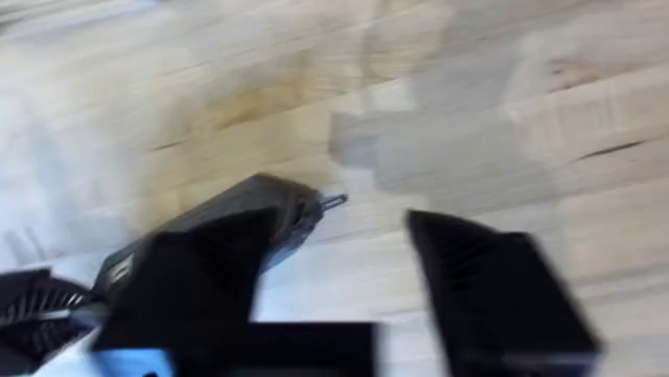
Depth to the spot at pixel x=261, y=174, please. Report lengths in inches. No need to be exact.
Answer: About 15in
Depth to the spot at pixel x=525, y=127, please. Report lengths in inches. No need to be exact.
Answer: About 13in
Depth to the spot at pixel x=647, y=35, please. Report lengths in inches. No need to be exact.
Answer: About 11in
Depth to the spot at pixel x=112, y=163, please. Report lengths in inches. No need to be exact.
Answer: About 16in
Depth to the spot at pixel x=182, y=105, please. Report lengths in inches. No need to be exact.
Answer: About 15in
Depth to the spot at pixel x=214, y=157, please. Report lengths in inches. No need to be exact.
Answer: About 15in
